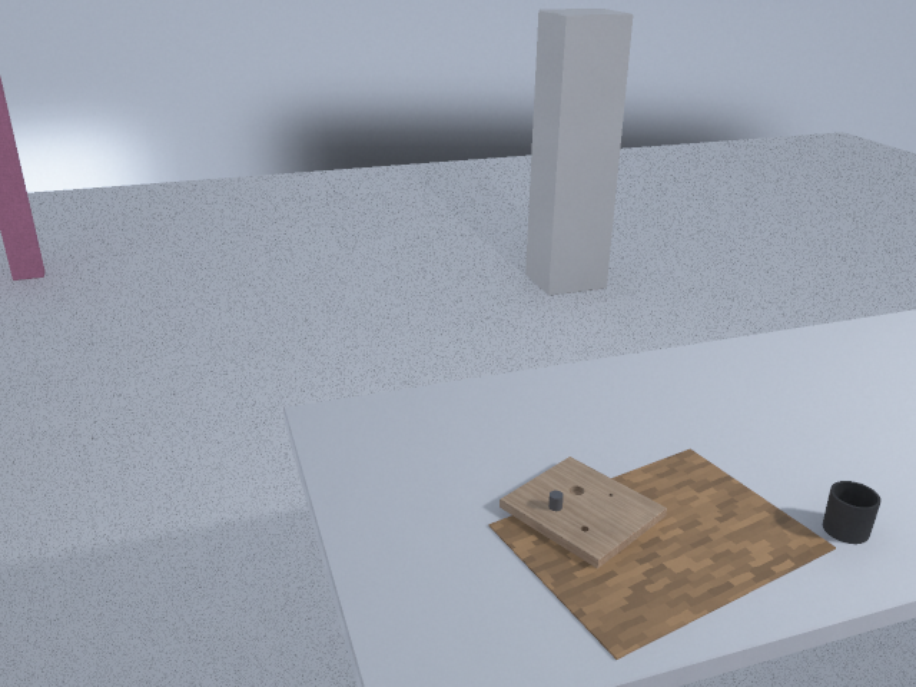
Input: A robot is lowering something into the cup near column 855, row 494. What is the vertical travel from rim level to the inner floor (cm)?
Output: around 4 centimetres
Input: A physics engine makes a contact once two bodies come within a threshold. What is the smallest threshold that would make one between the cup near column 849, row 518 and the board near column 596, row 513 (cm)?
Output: around 17 centimetres
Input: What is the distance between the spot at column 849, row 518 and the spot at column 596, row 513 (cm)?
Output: around 26 centimetres
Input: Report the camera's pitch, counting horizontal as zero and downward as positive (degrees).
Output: around 27 degrees
